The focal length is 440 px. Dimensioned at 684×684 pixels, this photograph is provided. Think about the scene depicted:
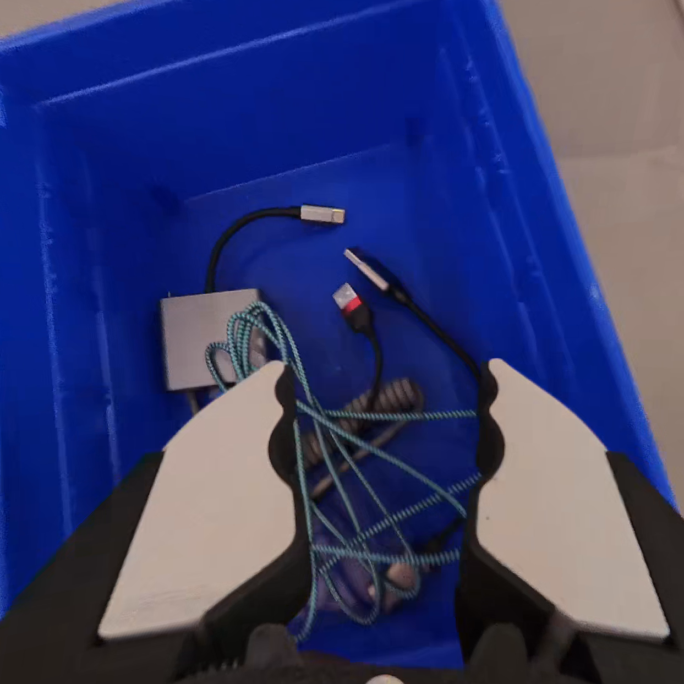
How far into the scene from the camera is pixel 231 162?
0.936 feet

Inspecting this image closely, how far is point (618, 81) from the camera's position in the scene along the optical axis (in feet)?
0.906

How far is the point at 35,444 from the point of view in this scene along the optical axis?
0.581 feet

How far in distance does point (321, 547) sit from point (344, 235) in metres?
0.178

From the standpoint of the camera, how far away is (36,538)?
164 mm

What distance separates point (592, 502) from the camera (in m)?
0.071

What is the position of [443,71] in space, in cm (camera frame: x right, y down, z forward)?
(5.3, -13.3, 23.8)

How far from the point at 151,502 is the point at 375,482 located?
166 millimetres

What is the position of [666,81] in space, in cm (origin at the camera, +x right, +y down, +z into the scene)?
(19.8, -15.5, 27.0)

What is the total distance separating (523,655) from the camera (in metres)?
0.049

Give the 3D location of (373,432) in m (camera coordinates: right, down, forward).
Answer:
(0.018, 0.051, 0.233)

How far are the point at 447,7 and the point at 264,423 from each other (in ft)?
0.714

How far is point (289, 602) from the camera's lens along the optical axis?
69 mm

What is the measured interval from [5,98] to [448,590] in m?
0.305

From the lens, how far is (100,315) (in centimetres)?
23.1

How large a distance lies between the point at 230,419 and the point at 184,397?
0.175m

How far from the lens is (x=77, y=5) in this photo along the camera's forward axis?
37.7 centimetres

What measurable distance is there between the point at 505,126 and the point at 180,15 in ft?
0.477
